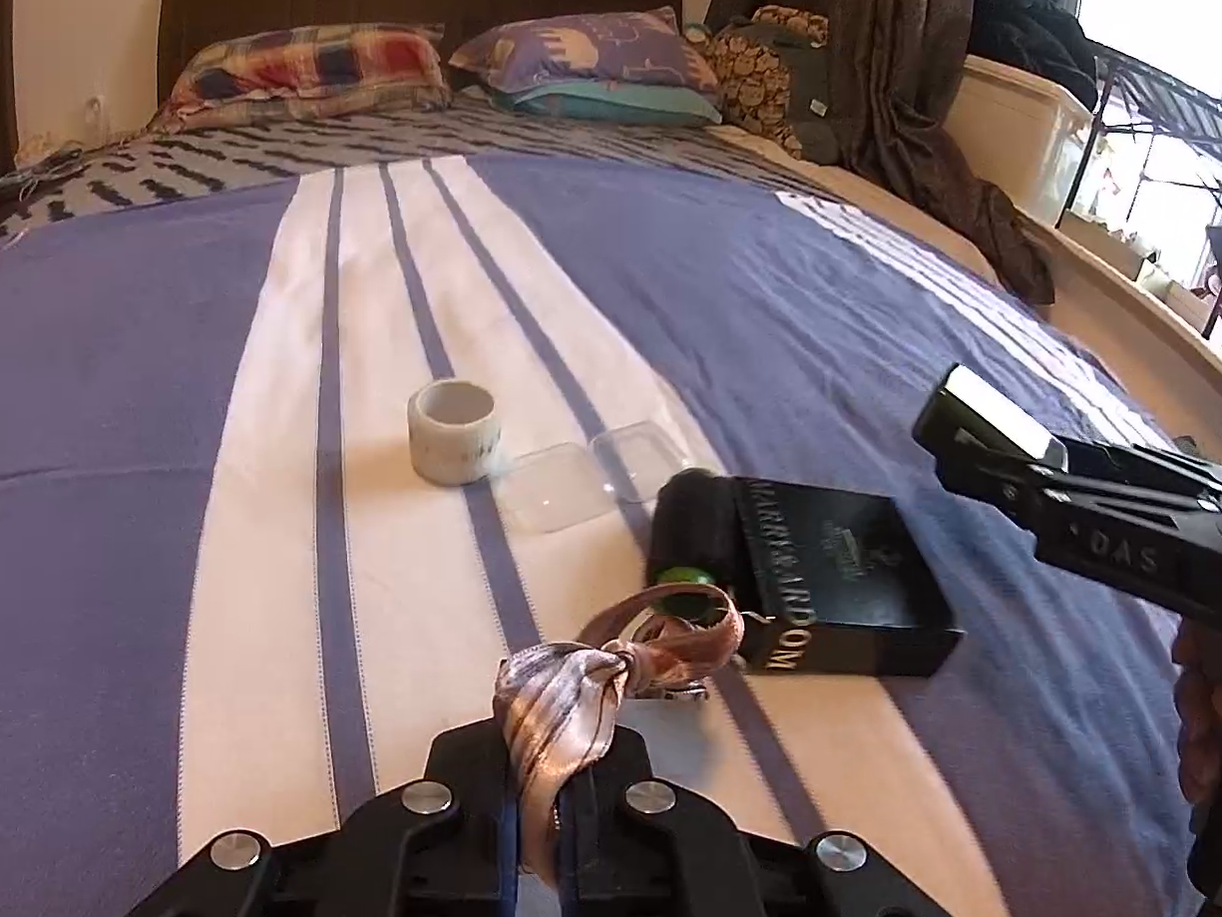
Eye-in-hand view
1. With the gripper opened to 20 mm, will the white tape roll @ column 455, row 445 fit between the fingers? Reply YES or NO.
NO
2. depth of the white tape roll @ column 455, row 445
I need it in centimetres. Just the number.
20.6
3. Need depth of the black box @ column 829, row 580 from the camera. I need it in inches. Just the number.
6.7
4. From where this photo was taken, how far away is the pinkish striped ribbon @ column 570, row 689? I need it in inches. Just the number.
3.8
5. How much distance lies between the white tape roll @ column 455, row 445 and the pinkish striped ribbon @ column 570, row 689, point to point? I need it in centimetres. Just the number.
12.7
